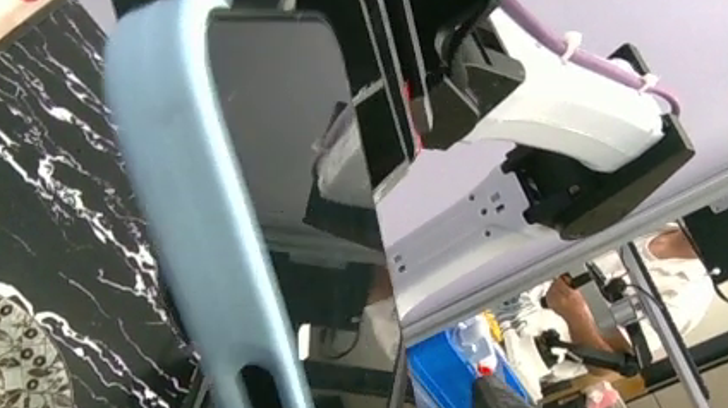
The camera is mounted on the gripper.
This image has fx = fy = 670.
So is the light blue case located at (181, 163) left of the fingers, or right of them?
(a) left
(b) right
a
